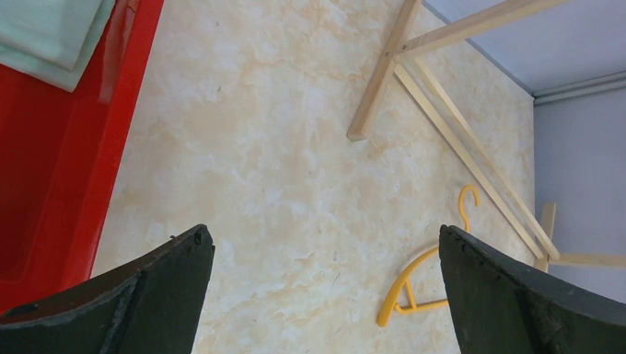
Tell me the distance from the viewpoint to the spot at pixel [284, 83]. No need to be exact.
I'd say 16 inches.
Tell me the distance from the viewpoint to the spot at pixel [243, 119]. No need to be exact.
I'd say 15 inches.
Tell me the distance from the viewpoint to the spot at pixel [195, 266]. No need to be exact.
I'd say 5 inches.
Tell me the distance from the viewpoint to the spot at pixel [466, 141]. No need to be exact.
I'd say 24 inches.
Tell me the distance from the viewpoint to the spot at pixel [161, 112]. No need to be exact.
I'd say 13 inches.
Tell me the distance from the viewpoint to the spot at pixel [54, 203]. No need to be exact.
I'd say 10 inches.
